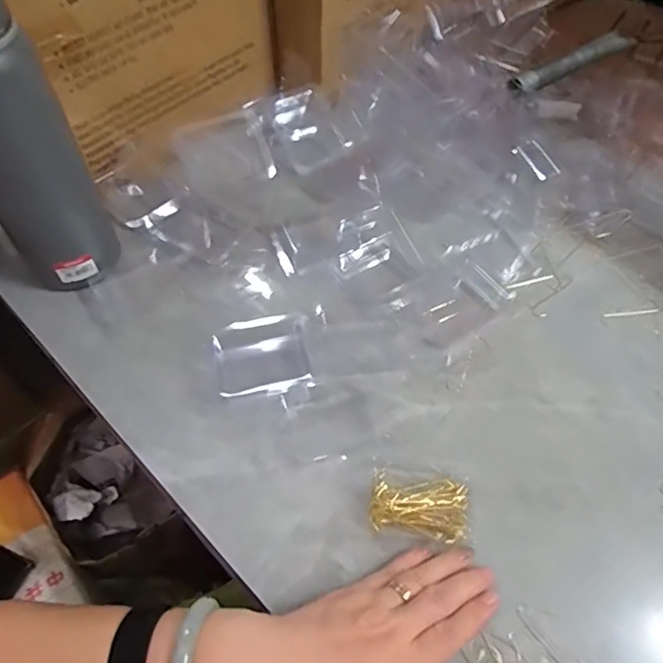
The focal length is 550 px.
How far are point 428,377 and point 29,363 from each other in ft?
1.870

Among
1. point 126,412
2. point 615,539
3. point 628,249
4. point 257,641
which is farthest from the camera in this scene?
point 628,249

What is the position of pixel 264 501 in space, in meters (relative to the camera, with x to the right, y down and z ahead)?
(-0.050, 0.126, 0.410)

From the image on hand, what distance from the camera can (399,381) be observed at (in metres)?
0.468

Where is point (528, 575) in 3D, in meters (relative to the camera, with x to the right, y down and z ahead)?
(0.135, 0.168, 0.381)

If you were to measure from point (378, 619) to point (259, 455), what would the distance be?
5.86 inches

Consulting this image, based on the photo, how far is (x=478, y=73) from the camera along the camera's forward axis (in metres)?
0.639

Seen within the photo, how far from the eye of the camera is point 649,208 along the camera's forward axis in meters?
0.573

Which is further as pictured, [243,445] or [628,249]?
[628,249]

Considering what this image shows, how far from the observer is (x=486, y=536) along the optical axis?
39.4cm

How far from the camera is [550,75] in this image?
62.9 centimetres

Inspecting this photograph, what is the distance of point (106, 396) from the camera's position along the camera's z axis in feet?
1.472

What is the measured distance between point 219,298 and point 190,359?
6.9 cm

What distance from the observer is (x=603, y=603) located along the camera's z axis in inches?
14.68

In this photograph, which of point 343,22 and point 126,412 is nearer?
point 126,412

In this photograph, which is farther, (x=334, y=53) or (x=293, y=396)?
(x=334, y=53)

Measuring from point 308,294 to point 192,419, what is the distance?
0.513 ft

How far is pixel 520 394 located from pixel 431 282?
0.131 metres

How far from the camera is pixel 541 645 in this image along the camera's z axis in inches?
14.14

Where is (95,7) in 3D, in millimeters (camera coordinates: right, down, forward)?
(-196, -269, 459)

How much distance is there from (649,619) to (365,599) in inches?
7.60

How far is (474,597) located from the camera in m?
0.353

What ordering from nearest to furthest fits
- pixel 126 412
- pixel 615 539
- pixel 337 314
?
pixel 615 539, pixel 126 412, pixel 337 314
